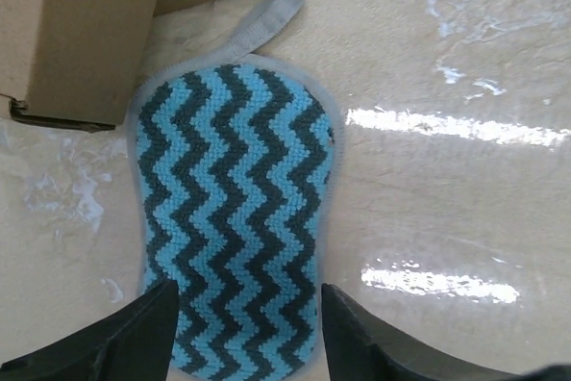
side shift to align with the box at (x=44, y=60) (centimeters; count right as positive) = -4.7
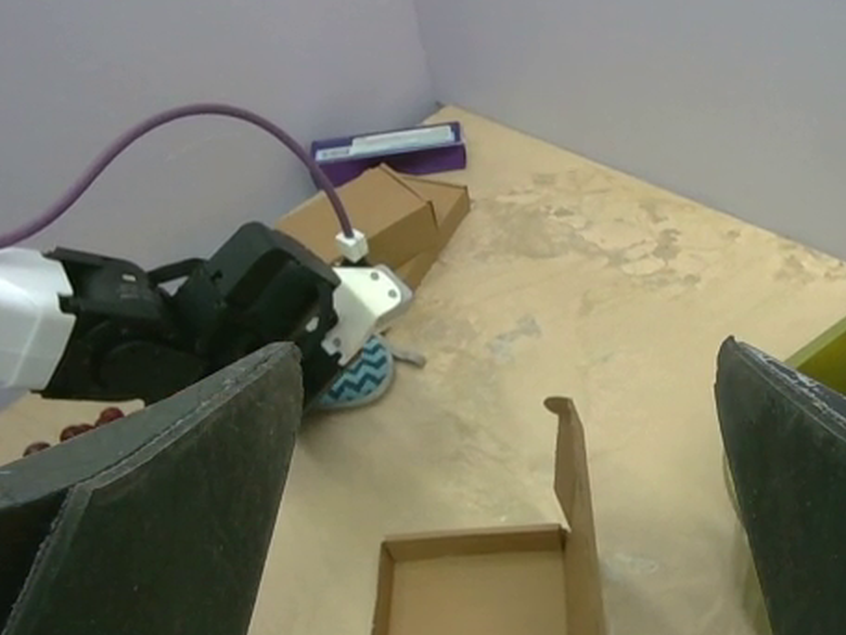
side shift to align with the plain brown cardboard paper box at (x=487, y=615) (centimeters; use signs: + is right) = -1.6
